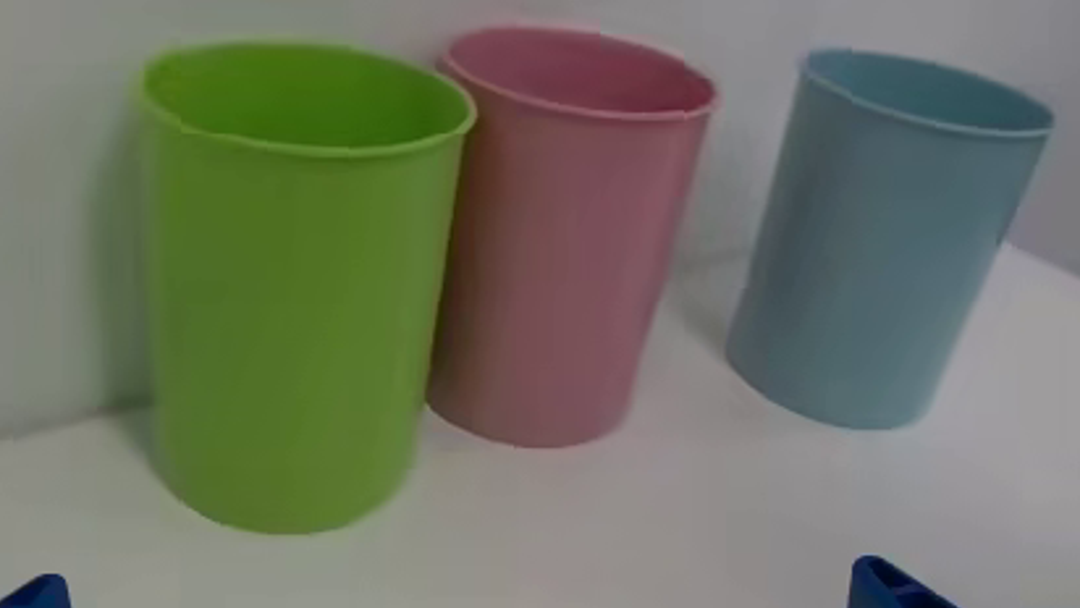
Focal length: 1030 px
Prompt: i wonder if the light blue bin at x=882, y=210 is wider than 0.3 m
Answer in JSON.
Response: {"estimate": false}

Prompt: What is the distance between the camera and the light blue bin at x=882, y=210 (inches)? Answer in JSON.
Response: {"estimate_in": 25.1}

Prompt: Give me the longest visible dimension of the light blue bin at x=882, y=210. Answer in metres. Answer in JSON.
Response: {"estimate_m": 0.265}

